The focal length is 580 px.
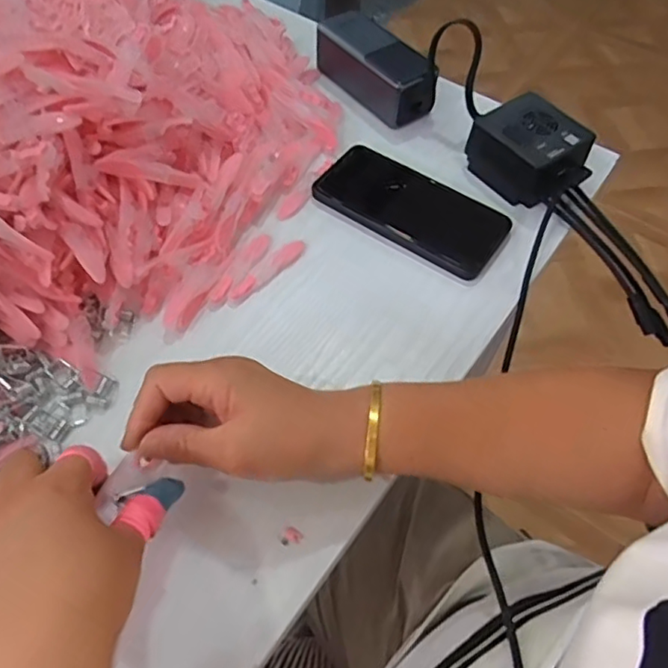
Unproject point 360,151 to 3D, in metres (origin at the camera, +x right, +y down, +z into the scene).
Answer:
(0.024, -0.165, 0.512)

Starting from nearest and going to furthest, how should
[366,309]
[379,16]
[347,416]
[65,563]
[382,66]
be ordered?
[65,563]
[347,416]
[366,309]
[382,66]
[379,16]

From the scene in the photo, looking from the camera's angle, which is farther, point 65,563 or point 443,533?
point 443,533

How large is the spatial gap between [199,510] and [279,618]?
0.074 metres

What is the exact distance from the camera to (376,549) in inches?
19.81

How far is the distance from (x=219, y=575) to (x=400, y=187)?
1.079 feet

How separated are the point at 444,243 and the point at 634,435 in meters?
0.193

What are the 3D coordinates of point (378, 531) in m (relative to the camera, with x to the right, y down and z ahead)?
(0.038, 0.168, 0.508)

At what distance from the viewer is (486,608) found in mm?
389

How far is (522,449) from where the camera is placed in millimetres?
335

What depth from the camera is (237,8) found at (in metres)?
0.621

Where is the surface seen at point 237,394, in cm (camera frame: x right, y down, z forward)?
(-5.1, 3.2, 31.0)

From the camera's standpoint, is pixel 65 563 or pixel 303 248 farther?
pixel 303 248

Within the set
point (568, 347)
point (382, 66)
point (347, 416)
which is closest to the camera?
point (347, 416)

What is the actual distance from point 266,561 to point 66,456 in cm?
12.7

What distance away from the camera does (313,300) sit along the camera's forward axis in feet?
1.454

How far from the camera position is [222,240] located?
44.0 cm

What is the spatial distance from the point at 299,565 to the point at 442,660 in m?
0.109

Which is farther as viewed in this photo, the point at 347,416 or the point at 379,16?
the point at 379,16

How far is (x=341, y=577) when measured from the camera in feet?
1.651

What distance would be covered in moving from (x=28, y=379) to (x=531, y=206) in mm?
416

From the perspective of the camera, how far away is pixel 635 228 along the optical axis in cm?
159.1

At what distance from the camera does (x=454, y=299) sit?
1.465 feet
